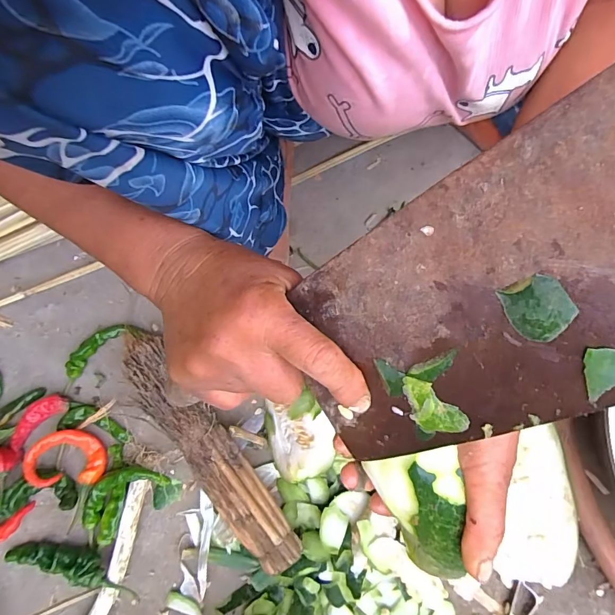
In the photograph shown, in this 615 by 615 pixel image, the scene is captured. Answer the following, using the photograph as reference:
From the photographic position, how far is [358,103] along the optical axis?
0.198 meters

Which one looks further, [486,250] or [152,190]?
[152,190]

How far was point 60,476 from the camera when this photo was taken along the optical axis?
15.35 inches

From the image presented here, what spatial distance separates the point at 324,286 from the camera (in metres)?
0.210

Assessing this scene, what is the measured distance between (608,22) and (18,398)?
55.9cm

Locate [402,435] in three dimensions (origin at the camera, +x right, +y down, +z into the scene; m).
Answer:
(0.052, 0.070, 0.216)

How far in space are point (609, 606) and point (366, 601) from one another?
0.230 metres

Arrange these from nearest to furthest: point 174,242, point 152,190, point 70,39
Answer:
point 70,39 → point 152,190 → point 174,242

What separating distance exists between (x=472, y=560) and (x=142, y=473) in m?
0.304

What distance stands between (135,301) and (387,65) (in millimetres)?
374

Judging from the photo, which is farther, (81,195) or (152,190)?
(81,195)

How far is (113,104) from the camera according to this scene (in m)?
0.133

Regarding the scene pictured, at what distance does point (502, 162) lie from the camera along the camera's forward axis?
0.509ft

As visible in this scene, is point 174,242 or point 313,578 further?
point 313,578

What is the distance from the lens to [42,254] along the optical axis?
1.524ft

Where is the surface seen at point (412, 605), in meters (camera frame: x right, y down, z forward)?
(0.096, 0.271, 0.361)

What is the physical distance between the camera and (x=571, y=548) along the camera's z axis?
350 mm

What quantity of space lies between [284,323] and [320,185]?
1.090ft

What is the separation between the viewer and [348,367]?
203mm

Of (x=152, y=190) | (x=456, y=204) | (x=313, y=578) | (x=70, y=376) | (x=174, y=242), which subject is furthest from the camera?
(x=70, y=376)

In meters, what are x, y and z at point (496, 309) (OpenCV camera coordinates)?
(0.082, 0.001, 0.172)

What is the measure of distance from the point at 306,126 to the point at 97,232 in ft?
0.572

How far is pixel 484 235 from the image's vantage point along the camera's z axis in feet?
0.545
